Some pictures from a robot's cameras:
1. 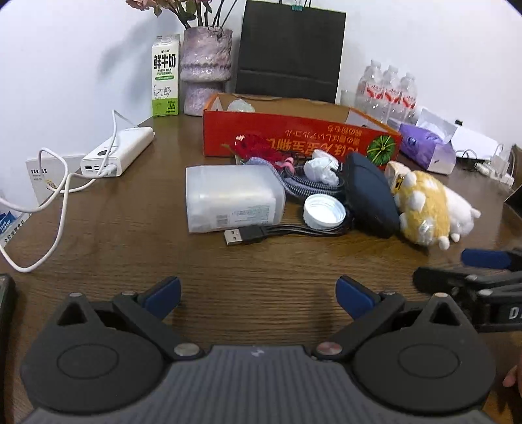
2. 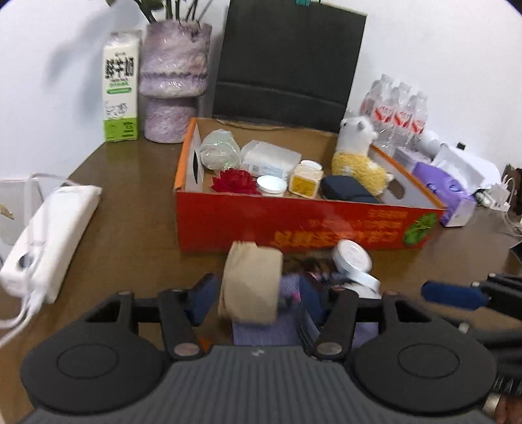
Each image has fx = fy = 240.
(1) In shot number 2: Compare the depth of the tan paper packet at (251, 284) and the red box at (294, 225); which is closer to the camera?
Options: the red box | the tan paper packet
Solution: the tan paper packet
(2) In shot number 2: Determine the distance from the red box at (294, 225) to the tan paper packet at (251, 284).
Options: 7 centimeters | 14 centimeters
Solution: 7 centimeters
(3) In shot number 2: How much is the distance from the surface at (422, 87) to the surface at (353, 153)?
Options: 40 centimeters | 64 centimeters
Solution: 40 centimeters
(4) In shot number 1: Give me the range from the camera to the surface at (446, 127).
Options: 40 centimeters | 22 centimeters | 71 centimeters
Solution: 40 centimeters
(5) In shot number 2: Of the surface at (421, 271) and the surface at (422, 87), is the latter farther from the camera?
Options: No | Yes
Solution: Yes
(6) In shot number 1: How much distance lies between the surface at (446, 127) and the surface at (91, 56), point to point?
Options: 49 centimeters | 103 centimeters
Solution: 103 centimeters
